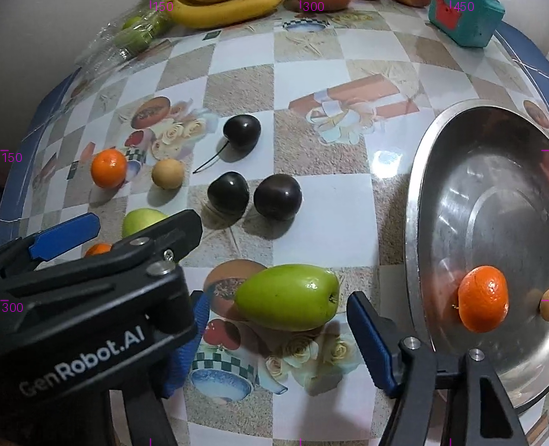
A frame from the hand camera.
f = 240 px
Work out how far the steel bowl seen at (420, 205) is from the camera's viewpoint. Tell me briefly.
It's roughly 0.111 metres from the lens.
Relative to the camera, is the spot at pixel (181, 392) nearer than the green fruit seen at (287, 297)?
no
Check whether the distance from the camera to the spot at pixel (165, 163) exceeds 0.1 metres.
yes
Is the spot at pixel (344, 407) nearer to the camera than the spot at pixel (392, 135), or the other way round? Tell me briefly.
That's the spot at pixel (344, 407).
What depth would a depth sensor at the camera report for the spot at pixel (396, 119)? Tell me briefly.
Around 0.159 metres.
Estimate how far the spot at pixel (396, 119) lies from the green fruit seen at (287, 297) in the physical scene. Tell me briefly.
Approximately 0.153 metres.
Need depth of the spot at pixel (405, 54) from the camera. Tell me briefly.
It's about 0.173 metres away.
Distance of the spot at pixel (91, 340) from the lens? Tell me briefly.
Roughly 0.040 metres.
